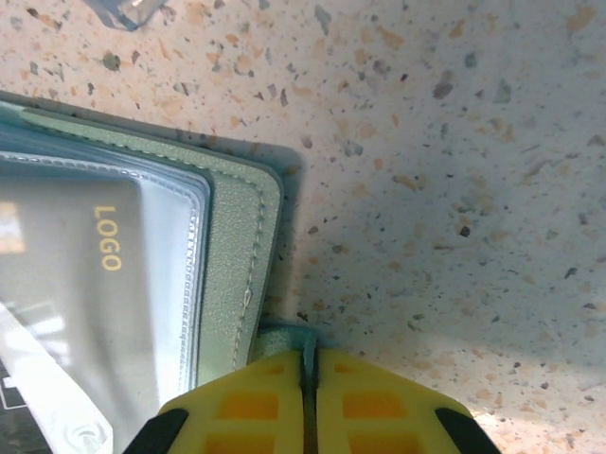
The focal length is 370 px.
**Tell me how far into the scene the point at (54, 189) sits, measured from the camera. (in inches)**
3 in.

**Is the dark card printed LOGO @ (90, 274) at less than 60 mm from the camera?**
No.

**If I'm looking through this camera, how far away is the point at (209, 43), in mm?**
67 mm.

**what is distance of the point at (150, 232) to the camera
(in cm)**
8 cm.

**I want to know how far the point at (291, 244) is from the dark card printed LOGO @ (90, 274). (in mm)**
49 mm.

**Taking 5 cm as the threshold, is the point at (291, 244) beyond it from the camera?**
Yes.

